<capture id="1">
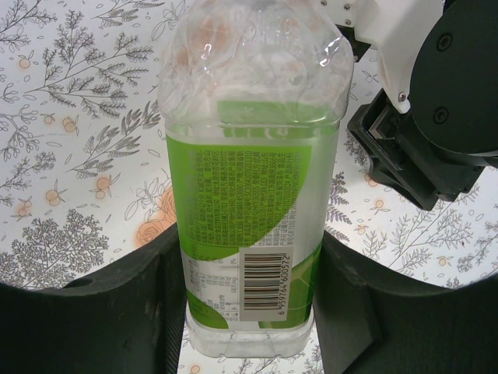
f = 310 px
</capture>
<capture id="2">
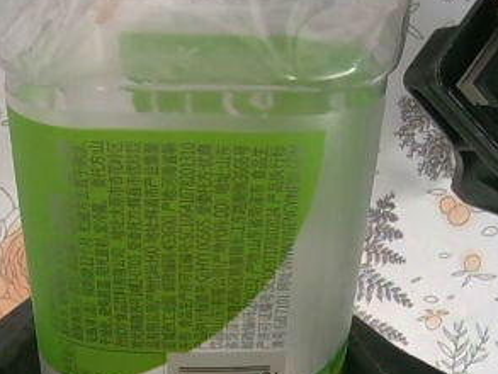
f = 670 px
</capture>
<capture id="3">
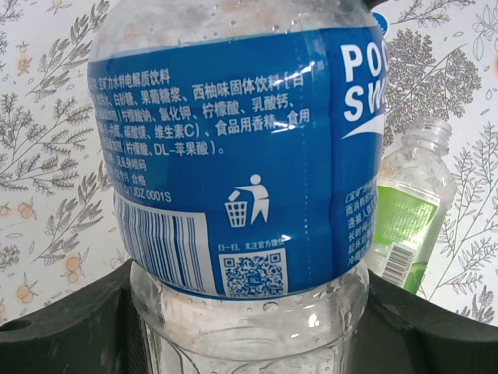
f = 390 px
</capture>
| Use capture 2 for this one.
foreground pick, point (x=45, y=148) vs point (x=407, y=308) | point (x=45, y=148) |
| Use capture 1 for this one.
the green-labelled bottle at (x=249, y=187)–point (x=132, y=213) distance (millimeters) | 233 |
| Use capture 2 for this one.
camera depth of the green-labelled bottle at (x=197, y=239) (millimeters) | 87 |
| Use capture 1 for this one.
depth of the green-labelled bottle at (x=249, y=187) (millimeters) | 87 |
